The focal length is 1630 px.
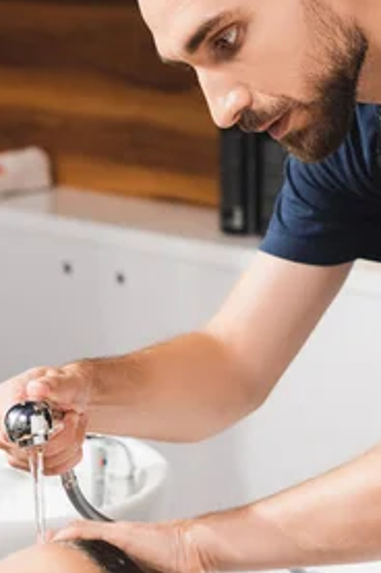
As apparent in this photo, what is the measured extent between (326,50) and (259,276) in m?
0.36

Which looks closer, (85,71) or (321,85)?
(321,85)

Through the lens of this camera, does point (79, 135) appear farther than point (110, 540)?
Yes

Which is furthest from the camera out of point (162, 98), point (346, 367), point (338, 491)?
point (162, 98)

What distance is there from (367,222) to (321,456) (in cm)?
109

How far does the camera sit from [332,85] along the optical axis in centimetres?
142

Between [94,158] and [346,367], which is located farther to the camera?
[94,158]

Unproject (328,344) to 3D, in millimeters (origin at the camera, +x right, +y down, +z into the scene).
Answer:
(226, 95, 2672)

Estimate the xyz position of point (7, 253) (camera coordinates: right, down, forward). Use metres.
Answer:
(-0.35, -0.06, 3.14)

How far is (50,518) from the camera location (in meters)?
1.60

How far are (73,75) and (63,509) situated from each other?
1.85 meters

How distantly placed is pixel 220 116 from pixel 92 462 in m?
0.49

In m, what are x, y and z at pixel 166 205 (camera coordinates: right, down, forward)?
(-0.05, -0.16, 3.28)

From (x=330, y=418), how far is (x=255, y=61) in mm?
1384

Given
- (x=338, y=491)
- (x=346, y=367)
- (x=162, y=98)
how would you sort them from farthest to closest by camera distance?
(x=162, y=98) → (x=346, y=367) → (x=338, y=491)

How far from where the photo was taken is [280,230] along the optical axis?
169cm

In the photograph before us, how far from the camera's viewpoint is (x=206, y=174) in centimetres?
324

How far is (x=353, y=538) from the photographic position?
123 centimetres

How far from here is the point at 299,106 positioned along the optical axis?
1.42 metres

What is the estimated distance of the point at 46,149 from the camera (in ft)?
11.6

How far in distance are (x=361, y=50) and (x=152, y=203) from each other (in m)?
1.90

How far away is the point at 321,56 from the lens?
4.59 ft

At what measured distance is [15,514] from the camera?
1.83 m
